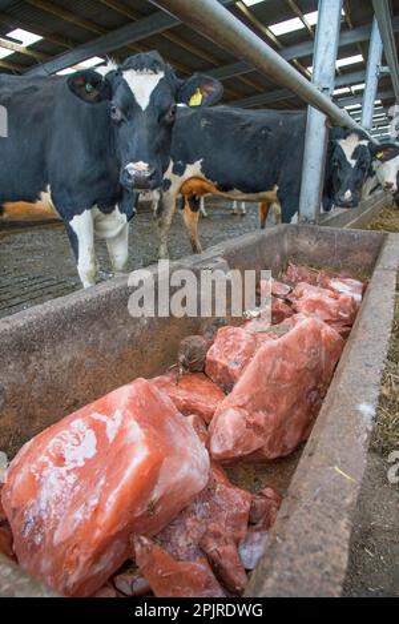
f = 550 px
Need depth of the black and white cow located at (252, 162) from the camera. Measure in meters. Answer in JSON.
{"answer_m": 4.58}
